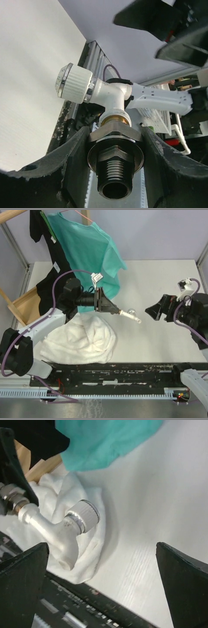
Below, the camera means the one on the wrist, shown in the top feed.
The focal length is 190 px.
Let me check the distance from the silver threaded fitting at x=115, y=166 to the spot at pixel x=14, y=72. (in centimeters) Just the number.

36

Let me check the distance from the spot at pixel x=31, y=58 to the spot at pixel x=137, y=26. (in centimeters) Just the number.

27

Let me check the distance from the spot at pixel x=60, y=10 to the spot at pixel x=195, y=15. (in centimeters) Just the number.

47

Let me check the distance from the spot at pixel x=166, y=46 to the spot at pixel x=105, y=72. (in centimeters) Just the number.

57

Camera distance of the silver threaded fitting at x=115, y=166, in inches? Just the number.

4

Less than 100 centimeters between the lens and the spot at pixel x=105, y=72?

Yes

